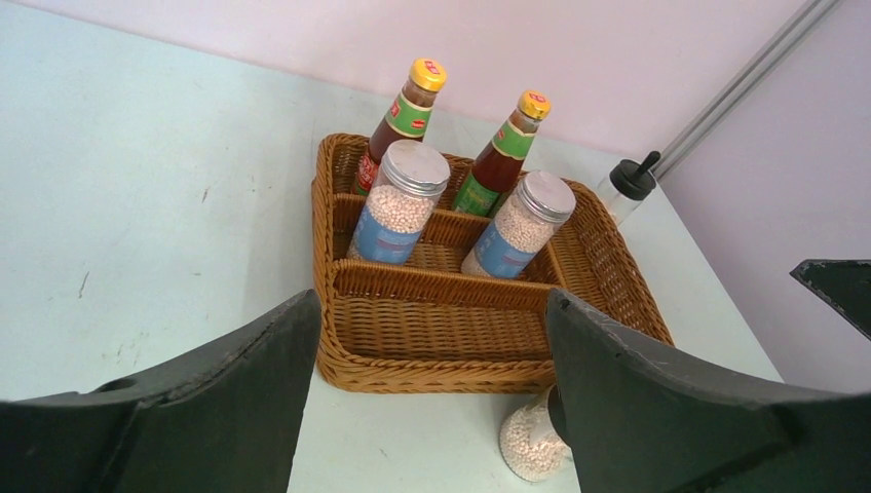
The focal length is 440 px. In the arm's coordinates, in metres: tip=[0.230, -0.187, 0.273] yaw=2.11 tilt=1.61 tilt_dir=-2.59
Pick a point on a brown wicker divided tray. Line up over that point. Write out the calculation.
Brown wicker divided tray: at (433, 329)
Going straight down, the gripper lands at: (301, 489)
Error right in the picture: about 0.102 m
Error up in the picture: about 0.156 m
Picture right, in the arm's axes = (cos(yaw), sin(yaw)) = (cos(2.11), sin(2.11)) = (-0.513, 0.858)
Picture up, in the arm's axes = (-sin(yaw), cos(yaw)) = (-0.858, -0.513)
Move = error right * picture right + error up * picture up = 0.102 * (-0.513, 0.858) + 0.156 * (-0.858, -0.513) = (-0.186, 0.007) m
Goal = tip + move = (0.230, -0.187) + (-0.186, 0.007) = (0.044, -0.180) m
Length of the move = sqrt((-0.186)^2 + 0.007^2) = 0.186 m
Lined up to begin with (within 0.02 m)? 0.186 >= 0.02, so no
